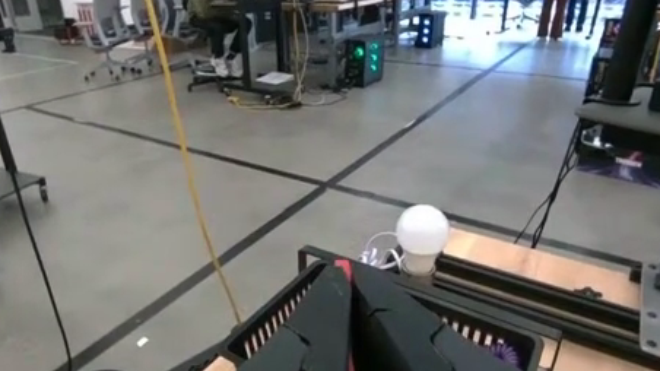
Is the spot at pixel (208, 5) further back in the scene than the spot at pixel (174, 287)? yes
Please estimate how far the spot at pixel (298, 85) lies from the spot at pixel (321, 235). It comes to 2.50 m.
Quick one: depth of the spot at pixel (298, 85)? 4.53 m.
